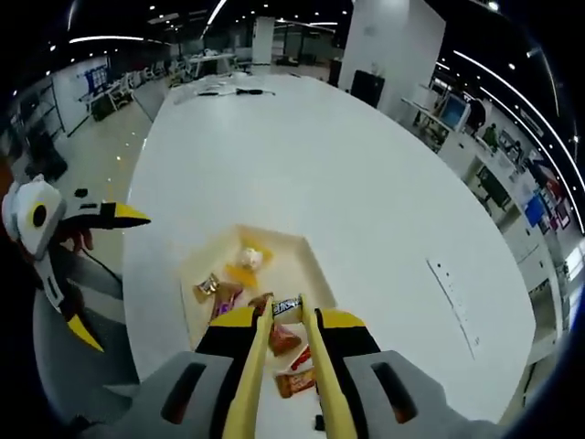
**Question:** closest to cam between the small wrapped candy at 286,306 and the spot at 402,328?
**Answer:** The small wrapped candy at 286,306

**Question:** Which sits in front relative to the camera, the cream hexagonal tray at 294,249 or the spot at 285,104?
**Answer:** The cream hexagonal tray at 294,249

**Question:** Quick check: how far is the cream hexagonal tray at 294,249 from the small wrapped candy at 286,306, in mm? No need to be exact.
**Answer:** 181 millimeters

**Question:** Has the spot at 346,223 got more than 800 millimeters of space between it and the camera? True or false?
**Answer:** False

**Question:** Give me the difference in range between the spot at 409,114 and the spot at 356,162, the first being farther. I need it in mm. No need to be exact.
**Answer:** 1515 millimeters

